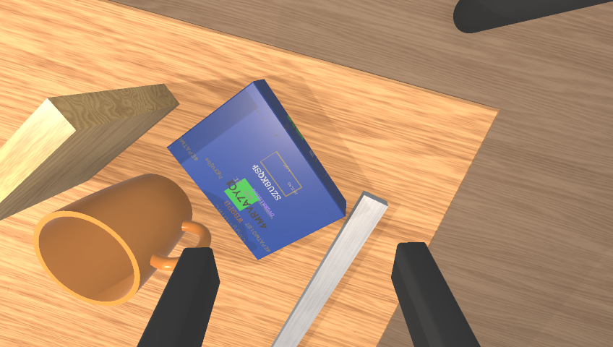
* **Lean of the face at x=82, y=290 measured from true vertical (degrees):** 1
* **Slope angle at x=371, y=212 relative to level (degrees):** 0
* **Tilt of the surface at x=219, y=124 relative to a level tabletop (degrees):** 0
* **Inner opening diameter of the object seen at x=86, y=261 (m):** 0.074
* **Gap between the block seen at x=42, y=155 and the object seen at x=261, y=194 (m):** 0.024
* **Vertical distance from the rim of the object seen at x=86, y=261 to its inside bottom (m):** 0.081
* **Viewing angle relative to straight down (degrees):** 23
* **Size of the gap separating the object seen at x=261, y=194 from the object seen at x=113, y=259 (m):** 0.020
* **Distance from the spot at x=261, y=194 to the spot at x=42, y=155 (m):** 0.133
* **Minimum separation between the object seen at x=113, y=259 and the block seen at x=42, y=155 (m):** 0.019
